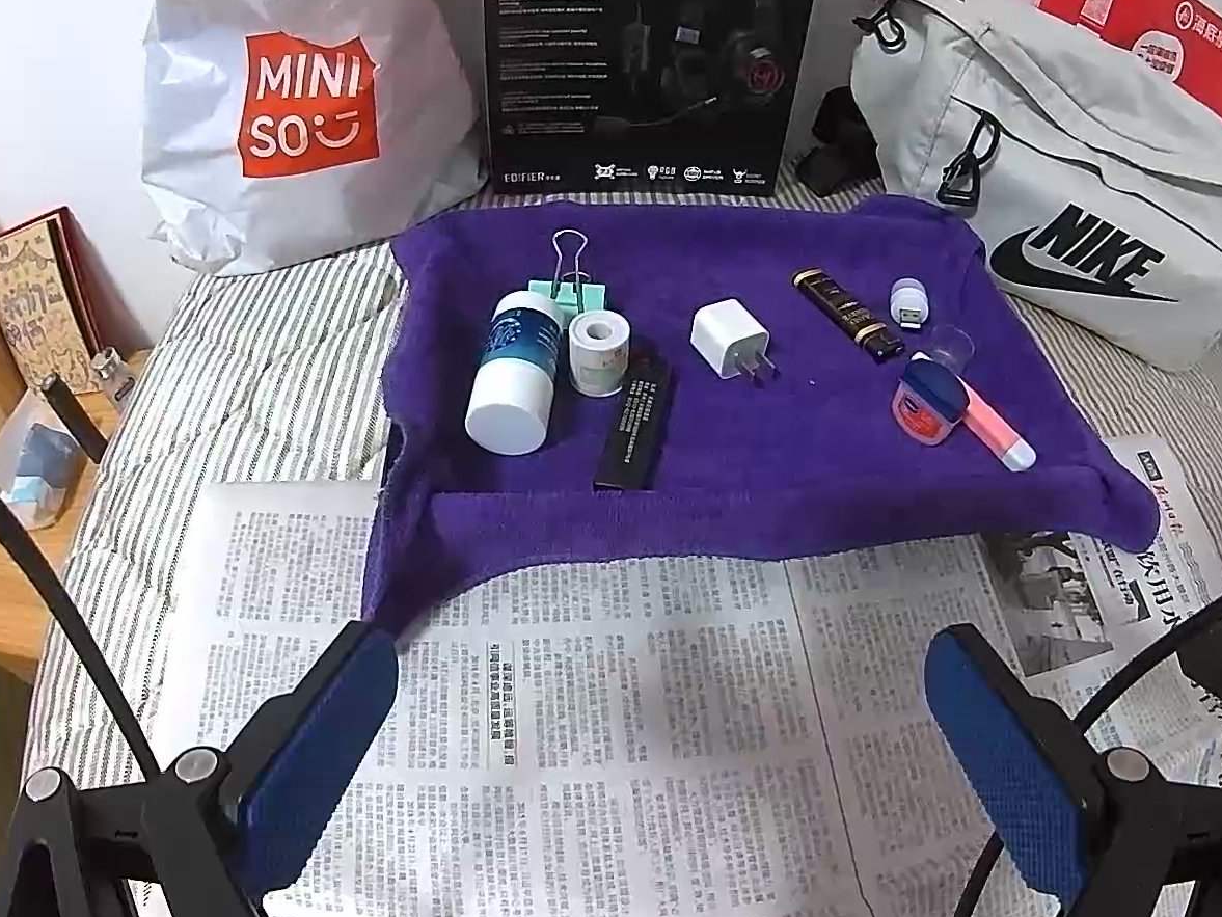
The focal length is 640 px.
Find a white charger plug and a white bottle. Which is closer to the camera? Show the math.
White charger plug: at (728, 340), depth: about 30.3 cm
White bottle: at (516, 379), depth: about 26.5 cm
Comparison: 26.5 < 30.3
Closer to the camera: white bottle
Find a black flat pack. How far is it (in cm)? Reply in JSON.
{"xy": [634, 424], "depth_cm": 28.4}
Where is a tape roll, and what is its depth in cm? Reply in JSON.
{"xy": [595, 350], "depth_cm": 28.6}
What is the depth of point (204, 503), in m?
0.25
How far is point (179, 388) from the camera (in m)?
0.30
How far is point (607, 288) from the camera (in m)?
0.35
